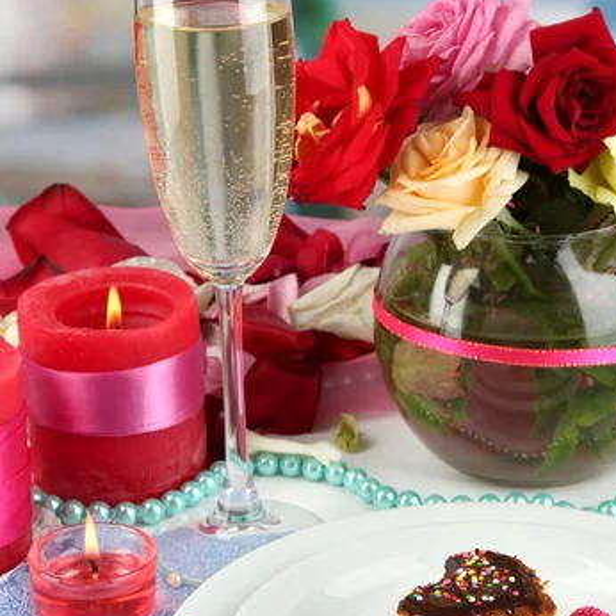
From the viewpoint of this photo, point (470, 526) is 82.2 cm away.
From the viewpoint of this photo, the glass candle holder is 82.9 cm away.
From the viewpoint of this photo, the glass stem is 89.6 cm away.
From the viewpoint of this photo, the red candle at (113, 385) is 89.4 cm away.
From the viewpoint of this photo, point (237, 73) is 81.4 cm away.
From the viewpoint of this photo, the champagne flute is 82.2 cm away.
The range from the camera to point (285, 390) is 97.0 cm.
